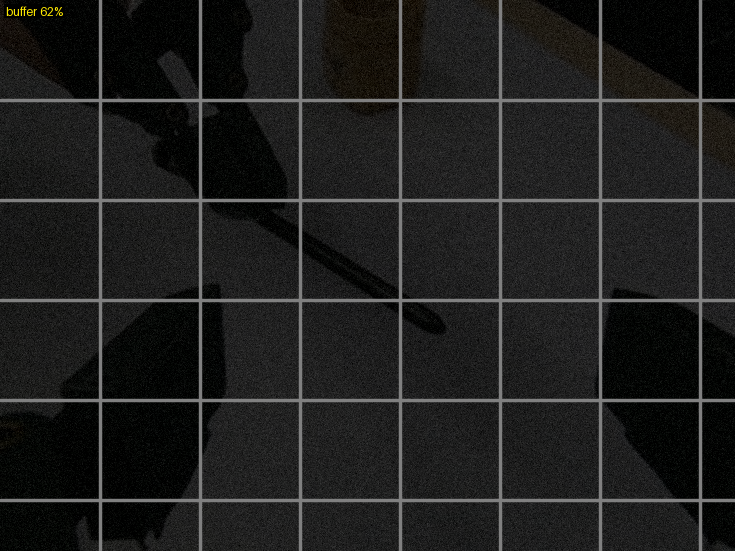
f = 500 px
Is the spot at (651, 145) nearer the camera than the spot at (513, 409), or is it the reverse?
spot at (513, 409)
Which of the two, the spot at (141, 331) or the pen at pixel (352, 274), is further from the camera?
pen at pixel (352, 274)
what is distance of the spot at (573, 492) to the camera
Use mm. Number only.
228
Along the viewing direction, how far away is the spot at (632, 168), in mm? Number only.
364
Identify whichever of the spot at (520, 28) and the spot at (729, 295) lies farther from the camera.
spot at (520, 28)
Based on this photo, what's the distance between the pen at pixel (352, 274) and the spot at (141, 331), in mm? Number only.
101
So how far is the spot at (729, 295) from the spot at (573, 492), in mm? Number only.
165
